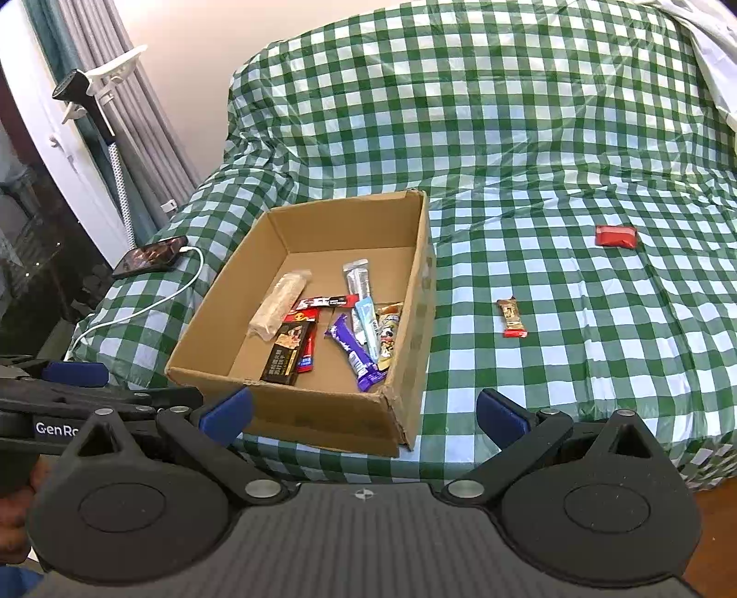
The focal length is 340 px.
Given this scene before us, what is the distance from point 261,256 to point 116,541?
22.01 inches

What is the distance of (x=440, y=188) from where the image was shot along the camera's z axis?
2.245ft

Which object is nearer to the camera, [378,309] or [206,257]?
[378,309]

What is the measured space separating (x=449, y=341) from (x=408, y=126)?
511mm

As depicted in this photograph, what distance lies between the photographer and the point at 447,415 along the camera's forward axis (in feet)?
1.23

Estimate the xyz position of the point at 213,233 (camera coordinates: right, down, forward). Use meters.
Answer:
(-0.276, -0.135, 0.575)

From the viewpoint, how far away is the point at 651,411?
278 mm

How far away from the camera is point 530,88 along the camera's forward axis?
568 millimetres

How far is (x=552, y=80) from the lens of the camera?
543 millimetres

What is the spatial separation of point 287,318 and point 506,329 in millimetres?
312

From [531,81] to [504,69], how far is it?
0.07 m

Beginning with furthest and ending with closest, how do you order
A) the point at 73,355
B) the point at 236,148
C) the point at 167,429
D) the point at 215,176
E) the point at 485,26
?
the point at 236,148
the point at 215,176
the point at 485,26
the point at 73,355
the point at 167,429

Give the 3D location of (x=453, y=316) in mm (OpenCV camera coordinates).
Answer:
(124, 12, 474)

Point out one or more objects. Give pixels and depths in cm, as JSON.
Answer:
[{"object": "red packet", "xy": [616, 235], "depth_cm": 46.9}, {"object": "small brown bar", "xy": [511, 317], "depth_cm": 43.0}]

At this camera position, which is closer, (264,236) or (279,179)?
(264,236)

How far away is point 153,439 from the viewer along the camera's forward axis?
0.07m

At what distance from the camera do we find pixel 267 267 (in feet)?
1.90

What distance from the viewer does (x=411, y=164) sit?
731mm
